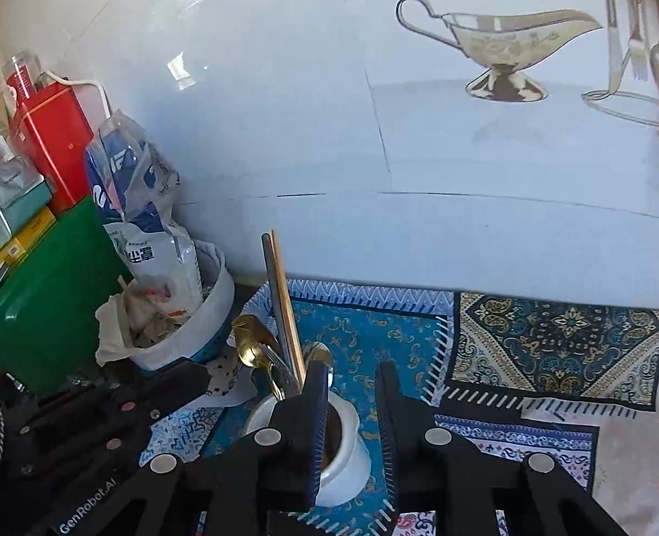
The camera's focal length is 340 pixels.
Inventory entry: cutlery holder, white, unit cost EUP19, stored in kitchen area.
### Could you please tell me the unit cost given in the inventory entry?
The unit cost is given as EUP19.

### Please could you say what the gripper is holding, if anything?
Nothing is held between its fingers.

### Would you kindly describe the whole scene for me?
A black robot gripper reaches over a surface covered with a colourful patchwork-patterned cloth, where a white container holds spoons and chopsticks. On the left are a lined bin-like container with a plastic bag in it, a green object and a red box. Behind them is a pale, glossy wall decorated with pictures of a gravy boat and cutlery.

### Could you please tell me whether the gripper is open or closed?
The gripper is open, with a gap between its two black fingers.

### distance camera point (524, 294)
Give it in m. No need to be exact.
0.29 m

